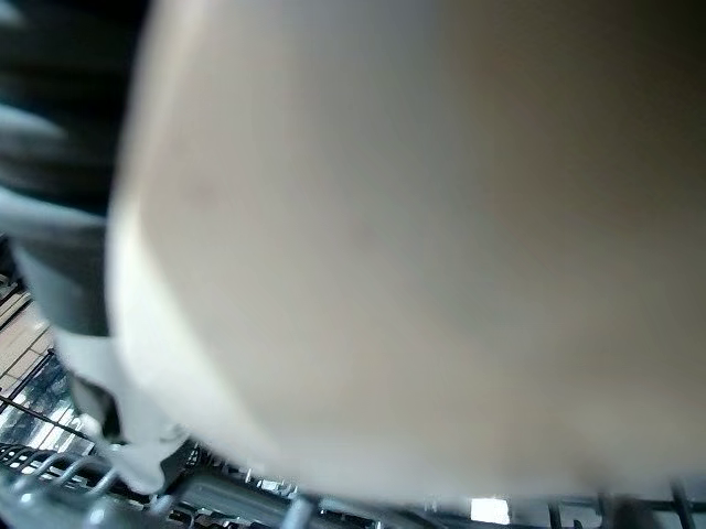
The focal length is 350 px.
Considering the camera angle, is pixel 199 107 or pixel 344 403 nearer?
pixel 199 107

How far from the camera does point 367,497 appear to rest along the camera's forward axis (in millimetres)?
88

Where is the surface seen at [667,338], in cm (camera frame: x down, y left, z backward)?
(1.1, -6.5, -6.8)

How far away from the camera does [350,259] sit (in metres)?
0.069

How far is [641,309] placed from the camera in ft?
0.223

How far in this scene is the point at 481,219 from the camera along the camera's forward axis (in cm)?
6.1

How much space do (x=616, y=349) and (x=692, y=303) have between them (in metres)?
0.018

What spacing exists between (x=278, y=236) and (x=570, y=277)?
5.7cm

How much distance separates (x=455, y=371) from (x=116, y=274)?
0.067 m

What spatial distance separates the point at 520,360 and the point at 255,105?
0.219ft

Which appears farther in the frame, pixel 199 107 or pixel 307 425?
pixel 307 425

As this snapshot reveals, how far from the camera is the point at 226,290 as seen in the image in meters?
0.066

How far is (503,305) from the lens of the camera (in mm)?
68

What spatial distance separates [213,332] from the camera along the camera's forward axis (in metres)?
0.069

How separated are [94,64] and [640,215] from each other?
3.34 inches

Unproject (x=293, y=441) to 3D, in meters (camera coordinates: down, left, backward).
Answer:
(0.036, 0.010, -0.079)

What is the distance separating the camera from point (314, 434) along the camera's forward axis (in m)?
0.078

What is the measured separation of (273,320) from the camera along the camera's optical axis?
2.66 inches

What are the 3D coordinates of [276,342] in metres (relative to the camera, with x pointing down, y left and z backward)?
(0.012, 0.012, -0.068)

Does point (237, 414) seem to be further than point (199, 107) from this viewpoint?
Yes

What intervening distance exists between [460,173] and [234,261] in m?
0.044
